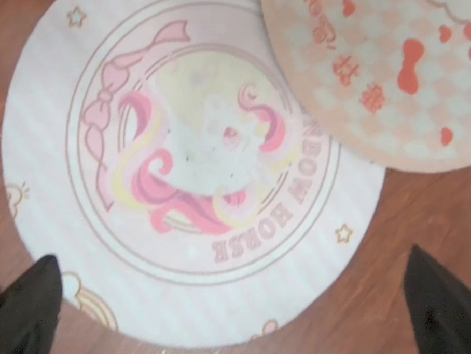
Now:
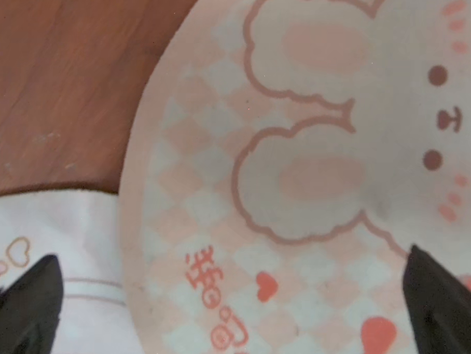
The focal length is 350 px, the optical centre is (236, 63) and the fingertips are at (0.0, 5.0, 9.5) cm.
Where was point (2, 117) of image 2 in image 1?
out of view
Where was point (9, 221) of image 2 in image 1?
out of view
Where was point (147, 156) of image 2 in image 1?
out of view
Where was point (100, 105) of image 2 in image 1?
out of view
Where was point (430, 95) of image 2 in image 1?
out of view
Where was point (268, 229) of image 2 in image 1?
out of view
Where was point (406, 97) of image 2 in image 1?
out of view
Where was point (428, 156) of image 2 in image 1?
out of view
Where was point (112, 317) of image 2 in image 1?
[247, 21]
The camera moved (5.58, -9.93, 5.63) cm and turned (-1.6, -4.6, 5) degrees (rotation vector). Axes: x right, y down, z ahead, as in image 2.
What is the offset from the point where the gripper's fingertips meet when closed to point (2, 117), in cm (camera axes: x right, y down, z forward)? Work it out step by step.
Match in image 1: out of view, so can't triangulate
Depth ≈ 11.1 cm
Right of the camera = (x − centre x) × depth / focal length = (2 − 236) × 11.1 / 350 = -7.4 cm
Down from the camera = (y − centre y) × depth / focal length = (117 − 63) × 11.1 / 350 = 1.7 cm
Offset = (right, down, depth) − fingertips = (-7.4, 1.7, 11.1) − (0.0, 5.0, 9.5) = (-7.4, -3.3, 1.6) cm
Between the fingers? no
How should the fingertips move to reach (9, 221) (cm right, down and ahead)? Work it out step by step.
Match in image 1: out of view, so can't triangulate
Depth ≈ 11.0 cm
Right of the camera ≈ -7.2 cm
Down from the camera ≈ 4.6 cm
Offset = (right, down, depth) − fingertips = (-7.2, 4.6, 11.0) − (0.0, 5.0, 9.5) = (-7.2, -0.4, 1.5) cm
Between the fingers? no
